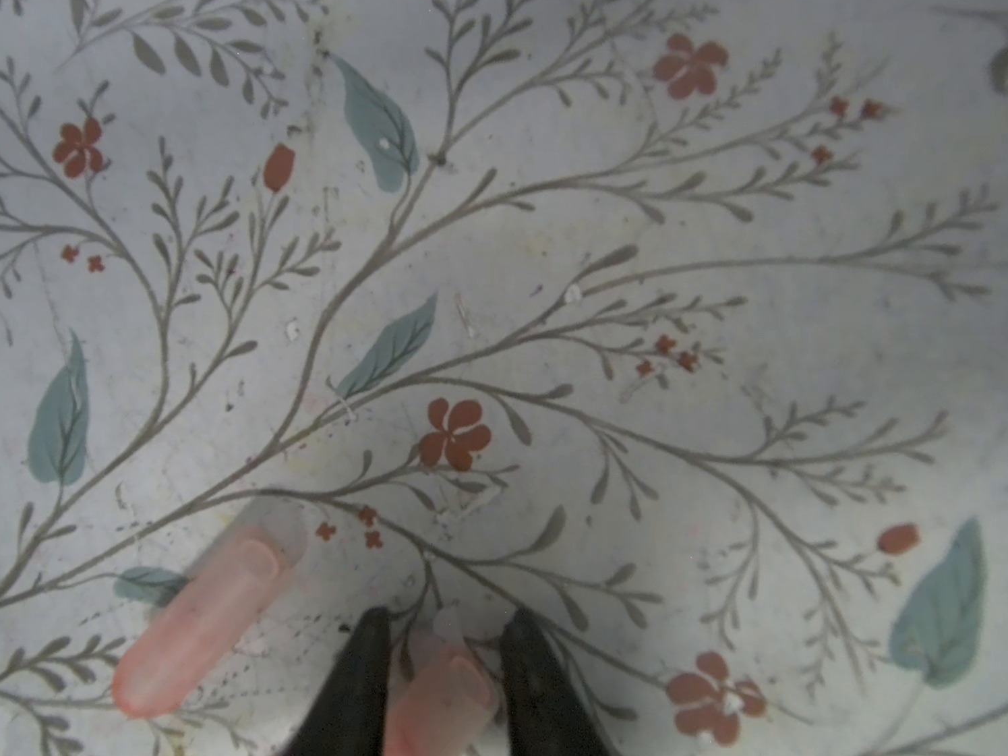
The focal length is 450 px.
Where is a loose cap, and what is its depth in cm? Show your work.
Position in the image: (211, 614)
Edges: (121, 710), (298, 509)
Span in the image = √((298 - 121)² + (710 - 509)²) = 268 px
True span ≈ 5.7 cm
Distance from the camera = focal length × true span / span in the image = 450 × 5.7 / 268 = 9.6 cm
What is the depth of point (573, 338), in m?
0.098
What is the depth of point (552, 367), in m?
0.098
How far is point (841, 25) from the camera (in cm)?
9.5
